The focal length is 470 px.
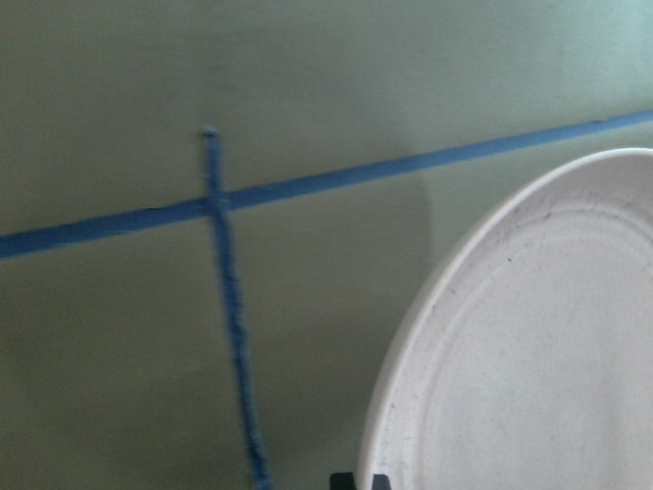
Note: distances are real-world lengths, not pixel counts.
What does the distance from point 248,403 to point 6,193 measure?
155 millimetres

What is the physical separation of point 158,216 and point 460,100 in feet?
0.641

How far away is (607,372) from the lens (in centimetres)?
22.1

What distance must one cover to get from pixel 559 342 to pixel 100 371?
0.212 metres

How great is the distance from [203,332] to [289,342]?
0.161 feet

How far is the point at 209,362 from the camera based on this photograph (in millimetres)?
247

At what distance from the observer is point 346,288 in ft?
0.916

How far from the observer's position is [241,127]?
0.784ft

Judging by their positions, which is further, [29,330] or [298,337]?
[298,337]

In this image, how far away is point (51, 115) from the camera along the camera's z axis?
0.202m

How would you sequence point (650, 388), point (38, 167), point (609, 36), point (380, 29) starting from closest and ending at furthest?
point (38, 167) < point (650, 388) < point (380, 29) < point (609, 36)

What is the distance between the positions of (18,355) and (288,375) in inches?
5.17

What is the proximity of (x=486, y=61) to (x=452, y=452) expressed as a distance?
0.237 m

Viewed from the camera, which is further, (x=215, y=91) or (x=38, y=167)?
(x=215, y=91)

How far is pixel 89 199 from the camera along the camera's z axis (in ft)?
0.698

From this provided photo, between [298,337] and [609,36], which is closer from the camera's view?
[298,337]

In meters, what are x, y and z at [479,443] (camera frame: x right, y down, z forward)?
(0.062, 0.080, 0.193)

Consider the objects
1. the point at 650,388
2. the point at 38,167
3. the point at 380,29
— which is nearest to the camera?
the point at 38,167

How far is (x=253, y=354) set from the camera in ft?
0.849

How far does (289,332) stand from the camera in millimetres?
266

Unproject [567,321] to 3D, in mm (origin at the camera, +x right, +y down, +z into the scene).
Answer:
(109, 33, 214)

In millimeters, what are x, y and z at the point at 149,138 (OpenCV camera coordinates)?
(-82, -51, 220)

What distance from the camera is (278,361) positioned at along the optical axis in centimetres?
26.5
